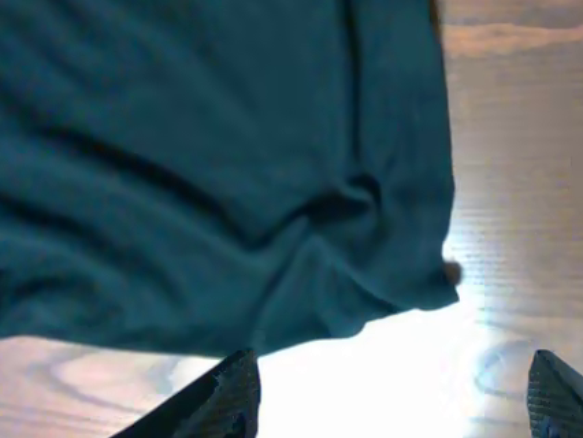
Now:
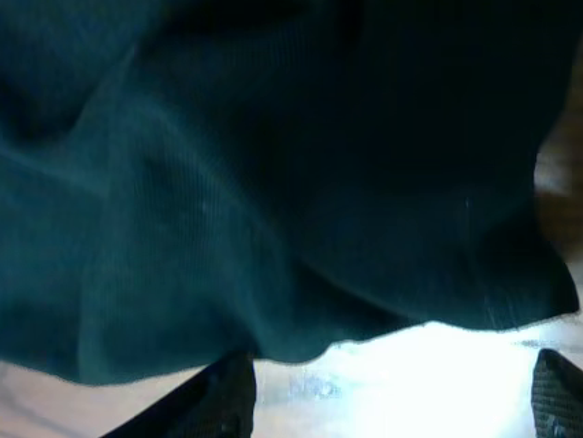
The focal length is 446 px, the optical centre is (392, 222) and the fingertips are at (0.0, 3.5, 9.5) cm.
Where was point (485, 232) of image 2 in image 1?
[426, 275]
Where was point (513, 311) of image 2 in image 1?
[437, 301]
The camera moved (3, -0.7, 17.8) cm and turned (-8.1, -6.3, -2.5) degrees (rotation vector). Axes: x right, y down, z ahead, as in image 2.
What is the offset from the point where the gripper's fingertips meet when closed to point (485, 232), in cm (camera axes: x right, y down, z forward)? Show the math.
Match in image 1: (426, 275)
Lens distortion: small, but the parallax is too slight for a reliable depth
Estimated depth ~ 9.4 cm
Right of the camera = (x - centre x) * depth / focal length = (485 - 392) * 9.4 / 446 = 2.0 cm
Down from the camera = (y - centre y) * depth / focal length = (232 - 222) * 9.4 / 446 = 0.2 cm
Offset = (right, down, depth) - fingertips = (2.0, 0.2, 9.4) - (0.0, 3.5, 9.5) = (2.0, -3.3, -0.1) cm
Between the fingers? no
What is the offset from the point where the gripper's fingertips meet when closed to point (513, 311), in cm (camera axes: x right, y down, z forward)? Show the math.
Match in image 1: (437, 301)
Lens distortion: small
With the camera's turn undone = (437, 301) rotated by (8.1, 6.3, 2.5) degrees = (484, 241)
Disparity in y = 241 - 311 = -70 px
Pixels from centre = 241 - 222 = 19 px
Depth = (focal length * move down - pixels from centre * move ahead) / disparity = (446 * (-0.7) - 19 * 17.8) / (-70) = (-312.2 - 338.2) / (-70) = -650.4 / (-70) = 9.3 cm
Right of the camera = (x - centre x) * depth / focal length = (513 - 392) * 9.3 / 446 = 2.5 cm
Down from the camera = (y - centre y) * depth / focal length = (311 - 222) * 9.3 / 446 = 1.9 cm
Offset = (right, down, depth) - fingertips = (2.5, 1.9, 9.3) - (0.0, 3.5, 9.5) = (2.5, -1.6, -0.2) cm
Between the fingers? maybe
